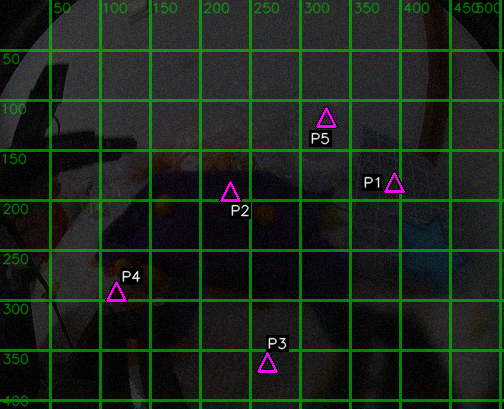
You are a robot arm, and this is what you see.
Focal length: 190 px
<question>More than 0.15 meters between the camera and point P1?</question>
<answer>yes</answer>
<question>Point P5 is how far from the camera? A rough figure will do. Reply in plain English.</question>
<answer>Estimated at 0.27 meters.</answer>
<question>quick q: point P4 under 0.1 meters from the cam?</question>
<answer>no</answer>
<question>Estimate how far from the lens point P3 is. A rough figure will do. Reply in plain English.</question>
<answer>I'd estimate 0.15 meters.</answer>
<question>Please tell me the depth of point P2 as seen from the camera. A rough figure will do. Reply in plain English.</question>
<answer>I'd say 0.36 meters.</answer>
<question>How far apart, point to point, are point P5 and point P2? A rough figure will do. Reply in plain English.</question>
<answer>~0.22 meters</answer>
